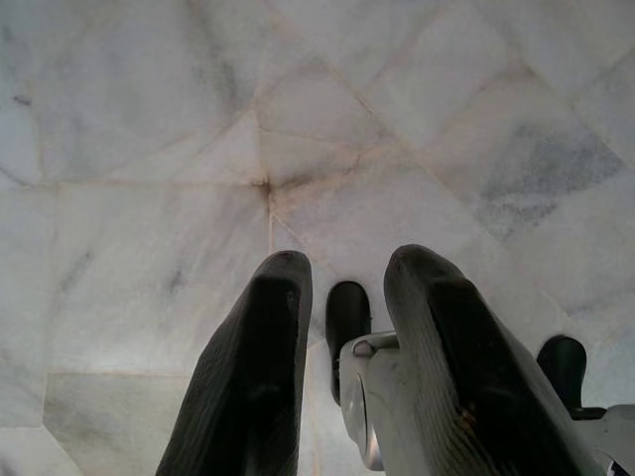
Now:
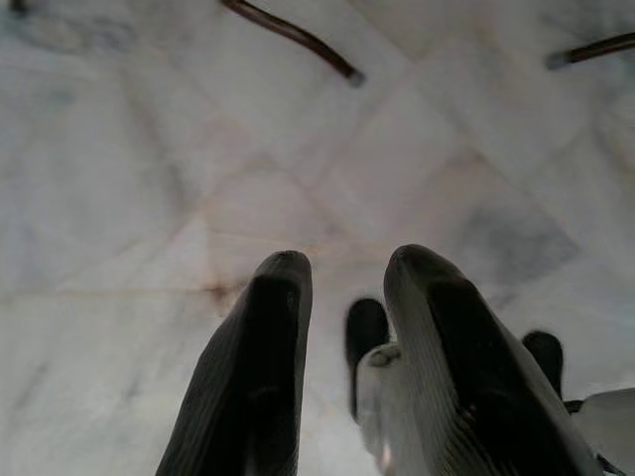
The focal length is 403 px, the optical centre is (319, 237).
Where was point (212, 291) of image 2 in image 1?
[260, 186]
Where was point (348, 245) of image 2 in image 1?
[397, 149]
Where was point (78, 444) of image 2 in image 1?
[120, 329]
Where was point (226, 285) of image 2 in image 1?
[274, 182]
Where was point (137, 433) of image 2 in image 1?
[178, 322]
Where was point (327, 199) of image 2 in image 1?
[378, 104]
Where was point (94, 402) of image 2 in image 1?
[137, 289]
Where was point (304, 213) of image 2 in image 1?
[354, 116]
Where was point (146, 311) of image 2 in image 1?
[192, 203]
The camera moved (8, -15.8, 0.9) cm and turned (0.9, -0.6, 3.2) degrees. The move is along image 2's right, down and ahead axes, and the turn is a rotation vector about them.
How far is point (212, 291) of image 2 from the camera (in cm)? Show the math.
Match in image 1: (260, 186)
Lens distortion: small
Without the rotation = (260, 186) rotated by (-0.9, 0.6, -3.2) degrees = (262, 196)
Shift in y = 196 - 291 = -95 px
Pixels from centre = 196 - 237 = -41 px
Depth = (focal length * move down - pixels from centre * move ahead) / shift = (403 * (-15.8) - (-41) * 0.9) / (-95) = (-6367.4 - (-36.9)) / (-95) = -6330.5 / (-95) = 66.6 cm
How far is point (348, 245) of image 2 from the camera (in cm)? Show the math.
Match in image 1: (397, 149)
Lens distortion: small
Without the rotation = (397, 149) rotated by (-0.9, 0.6, -3.2) degrees = (396, 151)
Shift in y = 151 - 245 = -94 px
Pixels from centre = 151 - 237 = -86 px
Depth = (focal length * move down - pixels from centre * move ahead) / shift = (403 * (-15.8) - (-86) * 0.9) / (-94) = (-6367.4 - (-77.4)) / (-94) = -6290 / (-94) = 66.9 cm
